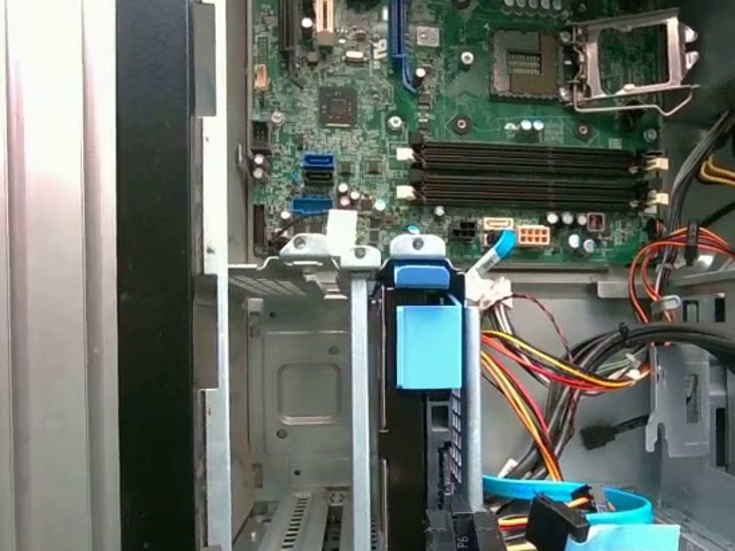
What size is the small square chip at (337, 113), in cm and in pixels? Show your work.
Real span ≈ 2.3 cm
Opposite edges: (337, 87), (337, 128)
Span in pixels = 128 - 87 = 41 px
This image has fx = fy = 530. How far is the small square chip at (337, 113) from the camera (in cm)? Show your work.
Distance = focal length × real span / span in pixels = 530 × 2.3 / 41 = 29.7 cm
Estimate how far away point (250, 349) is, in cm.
30.7
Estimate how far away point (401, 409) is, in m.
0.169
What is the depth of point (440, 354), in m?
0.166
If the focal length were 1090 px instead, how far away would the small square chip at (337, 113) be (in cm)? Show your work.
Distance = focal length × real span / span in pixels = 1090 × 2.3 / 41 = 61.1 cm
